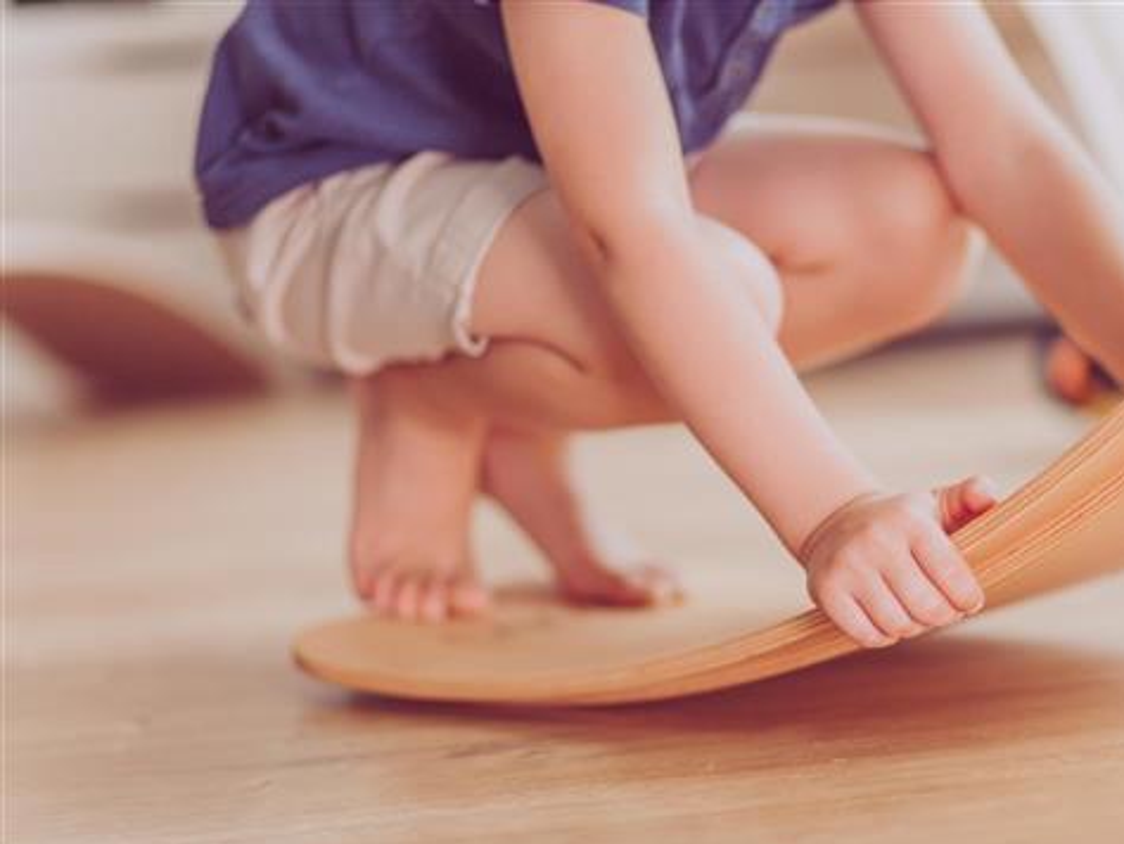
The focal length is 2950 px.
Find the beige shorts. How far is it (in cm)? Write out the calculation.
Location: (375, 259)
Opposite edges: (245, 311), (546, 186)
Size in pixels = sqrt((546 - 245)^2 + (311 - 186)^2) = 326 px
Actual size ≈ 16.7 cm
Distance from the camera = focal length * actual size / size in pixels = 2950 * 16.7 / 326 = 151.1 cm
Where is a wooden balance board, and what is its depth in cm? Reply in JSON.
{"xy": [1073, 513], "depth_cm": 124.8}
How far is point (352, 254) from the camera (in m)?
1.513
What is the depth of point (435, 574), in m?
1.628
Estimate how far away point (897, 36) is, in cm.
152.2
